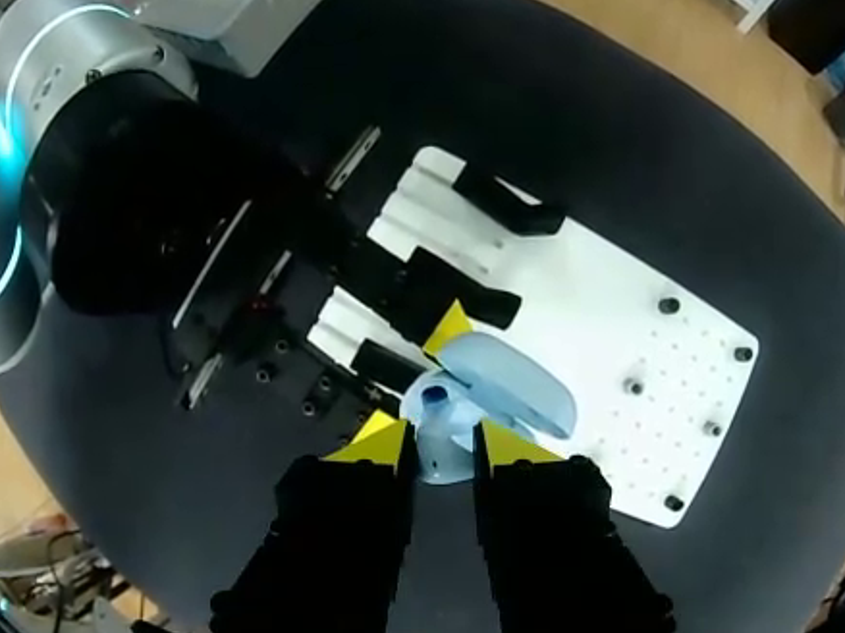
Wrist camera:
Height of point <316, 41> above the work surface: 0 mm.
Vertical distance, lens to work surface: 256 mm.
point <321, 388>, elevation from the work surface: 119 mm.
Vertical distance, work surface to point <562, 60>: 0 mm.
